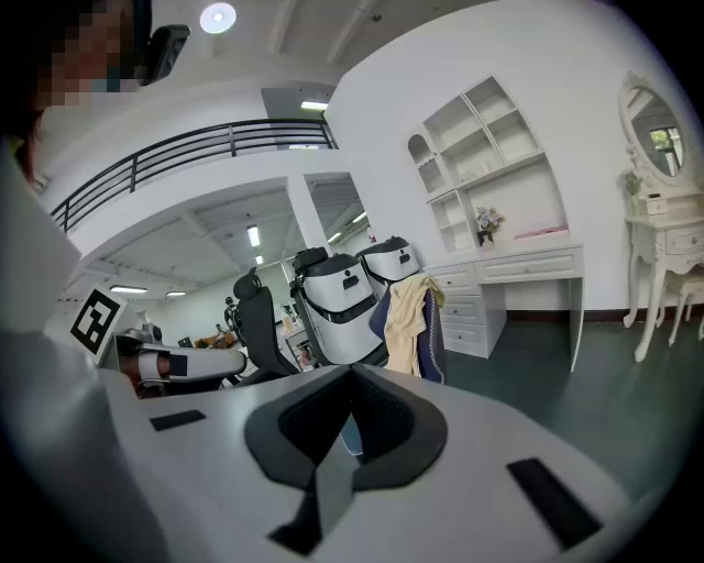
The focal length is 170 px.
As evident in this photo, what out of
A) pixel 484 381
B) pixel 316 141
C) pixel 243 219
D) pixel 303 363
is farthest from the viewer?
pixel 243 219

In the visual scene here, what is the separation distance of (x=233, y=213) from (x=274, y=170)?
4.266 ft

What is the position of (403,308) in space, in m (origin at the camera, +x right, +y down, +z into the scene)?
(0.170, 0.088, 0.555)

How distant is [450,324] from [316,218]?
6.184 ft

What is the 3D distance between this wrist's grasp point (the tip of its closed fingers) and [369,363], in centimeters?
126.2

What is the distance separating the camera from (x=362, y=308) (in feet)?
4.301

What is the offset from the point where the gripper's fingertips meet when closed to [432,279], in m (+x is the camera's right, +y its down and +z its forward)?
(0.281, -0.064, 0.436)

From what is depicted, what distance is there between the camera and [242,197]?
212.0 centimetres

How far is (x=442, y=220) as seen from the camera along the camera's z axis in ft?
4.483

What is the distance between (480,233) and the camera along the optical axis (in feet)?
3.699

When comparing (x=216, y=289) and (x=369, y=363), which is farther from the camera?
(x=216, y=289)

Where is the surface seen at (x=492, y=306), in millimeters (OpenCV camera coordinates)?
(997, 167, 988)

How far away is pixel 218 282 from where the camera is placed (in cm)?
478.3

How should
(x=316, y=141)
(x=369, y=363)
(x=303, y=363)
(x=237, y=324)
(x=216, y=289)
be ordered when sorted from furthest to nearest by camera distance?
(x=216, y=289) > (x=237, y=324) > (x=316, y=141) > (x=303, y=363) > (x=369, y=363)

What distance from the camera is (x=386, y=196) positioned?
190.8cm

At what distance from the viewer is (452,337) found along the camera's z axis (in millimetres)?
1173

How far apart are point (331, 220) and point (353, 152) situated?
10.706 ft

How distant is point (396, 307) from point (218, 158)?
2.792 meters

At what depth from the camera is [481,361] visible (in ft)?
3.172

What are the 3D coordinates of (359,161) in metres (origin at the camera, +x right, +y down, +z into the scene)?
(0.076, -1.725, 2.037)

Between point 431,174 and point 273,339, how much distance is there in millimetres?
1839

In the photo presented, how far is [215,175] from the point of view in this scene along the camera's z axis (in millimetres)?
1394

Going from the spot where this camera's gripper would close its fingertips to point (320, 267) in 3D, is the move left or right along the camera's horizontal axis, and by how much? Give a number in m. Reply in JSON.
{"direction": "left", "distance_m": 0.244}

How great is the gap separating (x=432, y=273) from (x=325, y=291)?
804 mm

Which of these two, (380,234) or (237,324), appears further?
(237,324)

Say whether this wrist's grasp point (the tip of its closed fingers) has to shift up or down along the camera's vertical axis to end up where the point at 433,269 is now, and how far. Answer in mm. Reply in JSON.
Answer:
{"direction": "up", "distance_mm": 147}

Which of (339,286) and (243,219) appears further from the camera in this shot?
(243,219)
